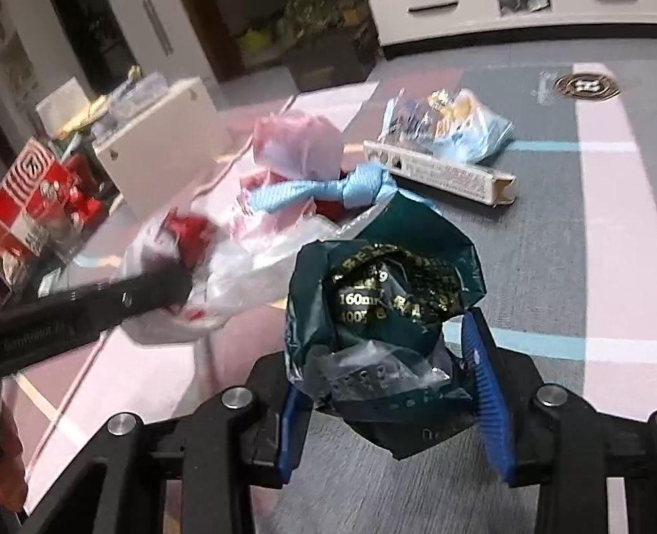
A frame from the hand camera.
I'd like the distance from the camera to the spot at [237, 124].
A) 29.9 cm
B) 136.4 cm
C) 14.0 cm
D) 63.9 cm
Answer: D
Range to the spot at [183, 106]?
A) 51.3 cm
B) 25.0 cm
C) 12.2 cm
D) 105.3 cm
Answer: A
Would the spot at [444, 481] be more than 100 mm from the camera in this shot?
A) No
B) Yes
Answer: B
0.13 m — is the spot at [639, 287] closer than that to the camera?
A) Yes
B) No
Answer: B
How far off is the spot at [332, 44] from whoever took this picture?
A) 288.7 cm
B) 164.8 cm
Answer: B
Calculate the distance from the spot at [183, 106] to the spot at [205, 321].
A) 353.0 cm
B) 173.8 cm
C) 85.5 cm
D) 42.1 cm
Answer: D
